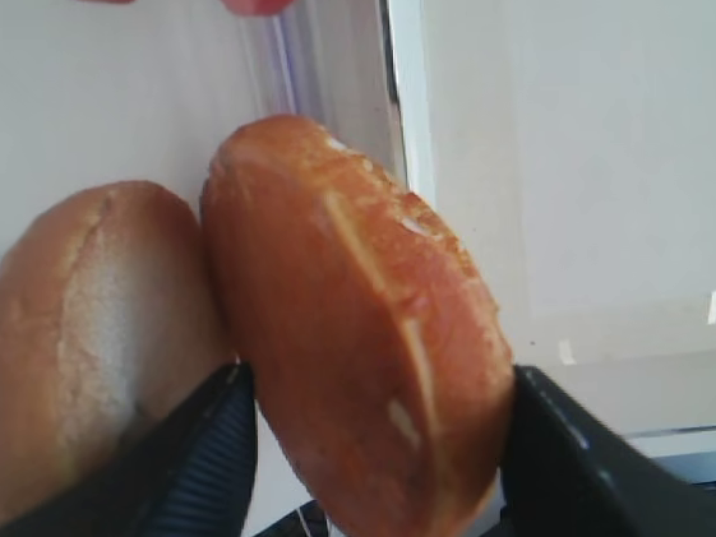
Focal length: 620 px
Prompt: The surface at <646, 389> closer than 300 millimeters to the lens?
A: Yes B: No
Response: A

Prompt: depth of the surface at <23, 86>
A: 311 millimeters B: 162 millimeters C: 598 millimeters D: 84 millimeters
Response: B

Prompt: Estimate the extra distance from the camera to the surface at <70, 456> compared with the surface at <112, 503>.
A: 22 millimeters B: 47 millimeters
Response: A

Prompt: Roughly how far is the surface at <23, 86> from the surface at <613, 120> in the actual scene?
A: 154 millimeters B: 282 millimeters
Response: A

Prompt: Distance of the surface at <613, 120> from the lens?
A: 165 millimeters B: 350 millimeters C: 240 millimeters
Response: A

